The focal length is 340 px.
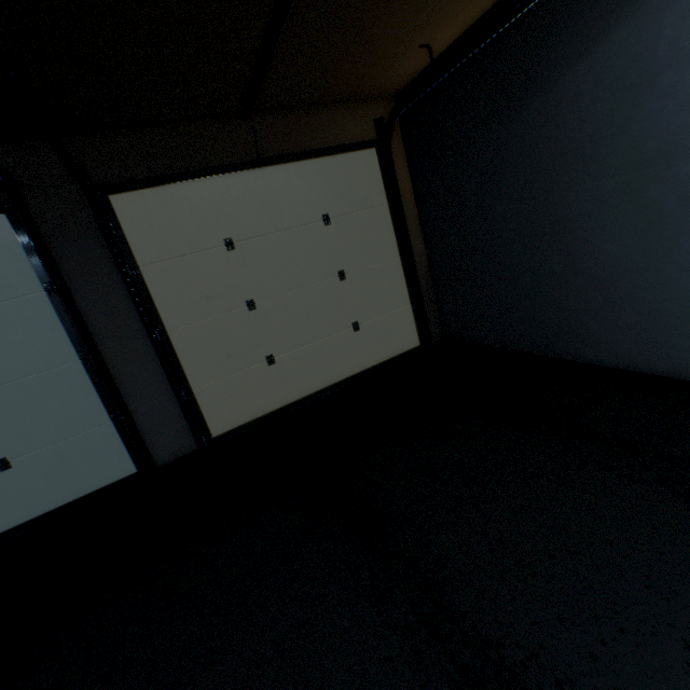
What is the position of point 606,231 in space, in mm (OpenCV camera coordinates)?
(1618, -704, 2135)

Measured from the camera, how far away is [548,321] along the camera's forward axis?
2.71m

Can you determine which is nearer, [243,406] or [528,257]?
[528,257]

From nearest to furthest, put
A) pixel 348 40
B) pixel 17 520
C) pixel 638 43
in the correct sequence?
pixel 638 43, pixel 348 40, pixel 17 520

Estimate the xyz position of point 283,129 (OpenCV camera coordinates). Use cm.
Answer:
(-52, -182, 291)

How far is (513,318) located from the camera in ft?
9.80

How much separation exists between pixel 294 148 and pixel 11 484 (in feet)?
11.0

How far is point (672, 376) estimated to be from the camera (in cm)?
211

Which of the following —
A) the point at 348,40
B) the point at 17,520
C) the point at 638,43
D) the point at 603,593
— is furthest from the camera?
the point at 17,520

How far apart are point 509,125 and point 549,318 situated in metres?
1.43

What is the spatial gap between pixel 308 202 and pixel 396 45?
1.25 metres

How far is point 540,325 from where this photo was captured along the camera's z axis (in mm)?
2777

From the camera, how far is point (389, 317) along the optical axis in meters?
3.58

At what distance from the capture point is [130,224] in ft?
8.30

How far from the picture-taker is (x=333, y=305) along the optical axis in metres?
3.30

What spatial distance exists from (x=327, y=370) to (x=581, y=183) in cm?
240

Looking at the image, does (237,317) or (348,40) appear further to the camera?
(237,317)

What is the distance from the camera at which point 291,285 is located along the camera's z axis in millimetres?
3098

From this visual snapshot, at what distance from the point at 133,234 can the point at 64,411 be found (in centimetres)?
138

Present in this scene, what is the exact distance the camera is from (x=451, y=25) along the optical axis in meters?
2.33

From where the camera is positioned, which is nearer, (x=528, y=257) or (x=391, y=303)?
(x=528, y=257)

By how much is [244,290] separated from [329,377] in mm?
1145

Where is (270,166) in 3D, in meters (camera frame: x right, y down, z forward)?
(-0.63, -1.49, 2.88)
